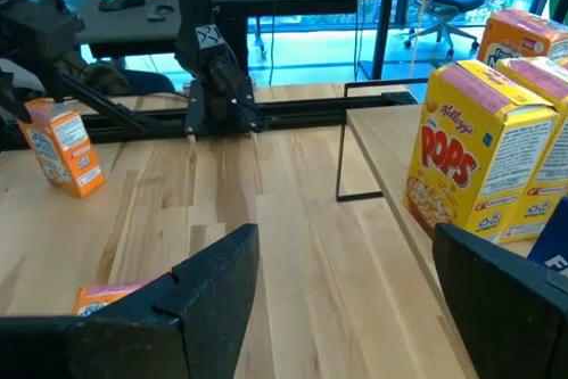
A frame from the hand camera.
Moving the yellow box near (486, 122) over to the orange box near (56, 136) requires a horizontal shift in the frame to the left.
In distance from the camera, the yellow box near (486, 122) compared with the orange box near (56, 136) is closer.
